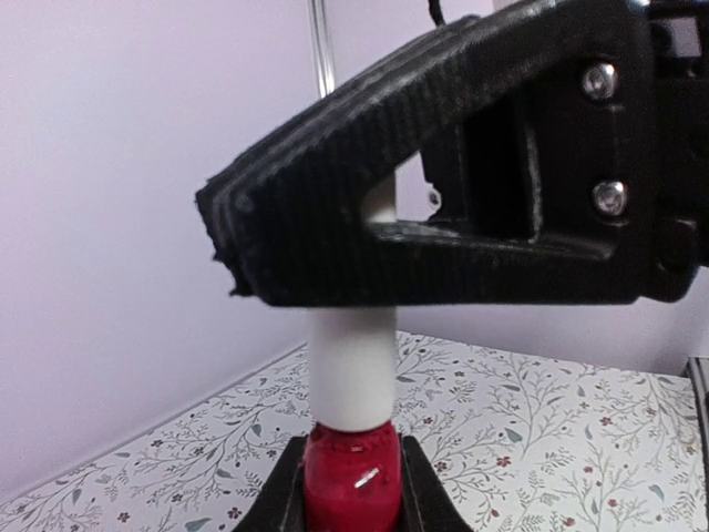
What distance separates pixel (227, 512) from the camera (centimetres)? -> about 34.4 cm
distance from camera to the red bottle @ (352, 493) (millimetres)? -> about 61 mm
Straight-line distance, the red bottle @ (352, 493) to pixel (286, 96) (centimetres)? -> about 75.2 cm
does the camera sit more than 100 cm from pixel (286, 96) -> no
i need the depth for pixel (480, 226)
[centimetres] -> about 8.1 cm
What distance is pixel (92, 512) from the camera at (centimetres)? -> about 31.7 cm
